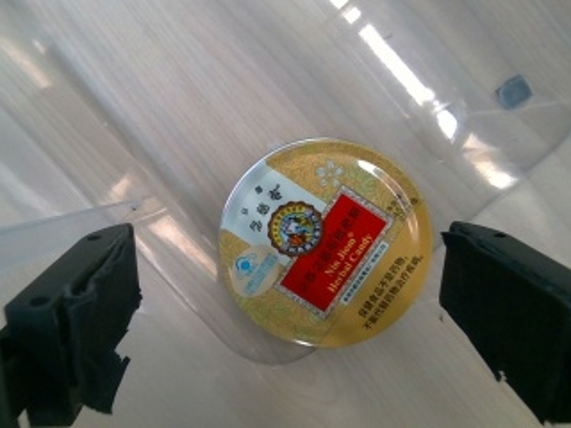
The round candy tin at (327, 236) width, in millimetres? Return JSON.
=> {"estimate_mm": 68}
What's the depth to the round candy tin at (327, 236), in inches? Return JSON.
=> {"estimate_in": 4.9}
